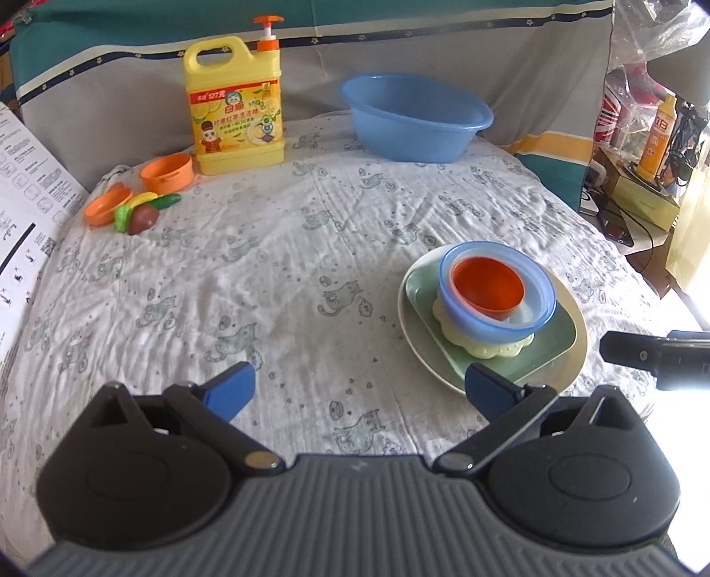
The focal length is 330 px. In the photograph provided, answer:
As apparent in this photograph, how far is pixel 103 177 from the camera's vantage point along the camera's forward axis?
0.492m

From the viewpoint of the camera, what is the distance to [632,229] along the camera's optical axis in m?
0.528

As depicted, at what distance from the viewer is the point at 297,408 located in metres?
0.231

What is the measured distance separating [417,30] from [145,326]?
0.676m

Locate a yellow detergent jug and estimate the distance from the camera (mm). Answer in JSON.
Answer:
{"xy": [235, 111], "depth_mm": 426}

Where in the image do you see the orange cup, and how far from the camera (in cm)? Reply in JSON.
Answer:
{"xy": [486, 289], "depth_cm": 28.1}

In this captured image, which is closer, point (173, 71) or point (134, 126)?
point (173, 71)

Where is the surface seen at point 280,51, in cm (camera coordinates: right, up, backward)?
(-15.4, 46.6, -52.5)

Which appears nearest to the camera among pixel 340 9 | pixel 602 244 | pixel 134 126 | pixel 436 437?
pixel 436 437

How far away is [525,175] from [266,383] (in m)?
0.570

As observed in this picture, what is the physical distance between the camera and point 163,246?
36.1 cm

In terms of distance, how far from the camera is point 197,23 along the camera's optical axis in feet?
1.429

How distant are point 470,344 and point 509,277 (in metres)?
0.073

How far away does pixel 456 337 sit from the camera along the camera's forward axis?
258 mm

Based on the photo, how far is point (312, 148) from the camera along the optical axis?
551 millimetres

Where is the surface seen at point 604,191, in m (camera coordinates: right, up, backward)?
(0.607, 0.230, -0.622)

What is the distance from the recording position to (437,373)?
0.239 metres

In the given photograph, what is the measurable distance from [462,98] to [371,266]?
1.485ft

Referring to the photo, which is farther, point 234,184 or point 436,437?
point 234,184

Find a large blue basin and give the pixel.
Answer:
(415, 118)
